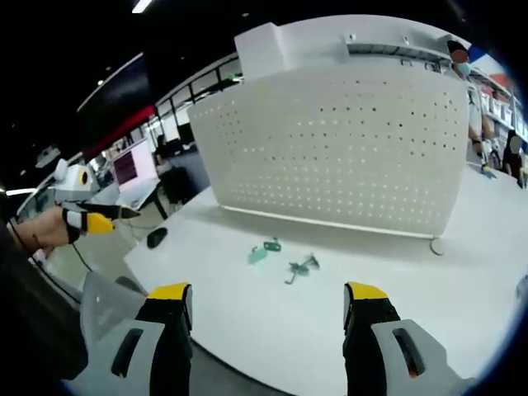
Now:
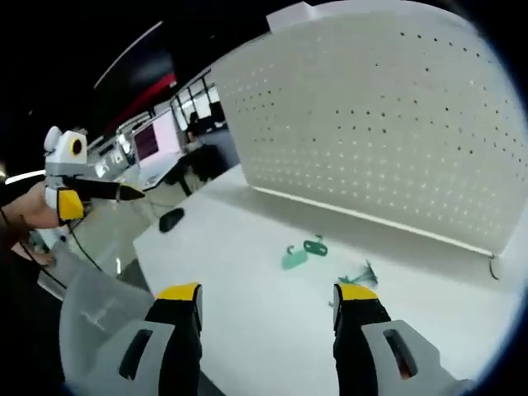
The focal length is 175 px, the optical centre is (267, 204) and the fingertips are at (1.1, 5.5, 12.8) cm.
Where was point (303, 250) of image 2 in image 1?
[263, 249]
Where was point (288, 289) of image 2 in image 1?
[254, 277]
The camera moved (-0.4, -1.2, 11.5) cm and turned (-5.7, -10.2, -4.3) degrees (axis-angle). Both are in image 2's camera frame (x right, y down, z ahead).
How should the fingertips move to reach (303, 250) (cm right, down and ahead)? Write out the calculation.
In image 1: (263, 249)
Lens distortion: small
With the camera's turn undone = (263, 249) rotated by (5.7, 10.2, 4.3) degrees = (291, 232)
Parallax in y = 232 - 250 = -18 px
Pixels from centre = 232 - 204 = 28 px
Depth = (focal length · move down - pixels from centre · move ahead) / parallax = (175 · (-1.2) - 28 · 11.5) / (-18) = (-210 - 322) / (-18) = -532 / (-18) = 29.6 cm
Right of the camera ≈ 6.3 cm
Down from the camera ≈ 8.1 cm
Offset = (right, down, depth) - fingertips = (6.3, 8.1, 29.6) - (1.1, 5.5, 12.8) = (5.2, 2.6, 16.8) cm
Would closing now pinch that exact spot? no
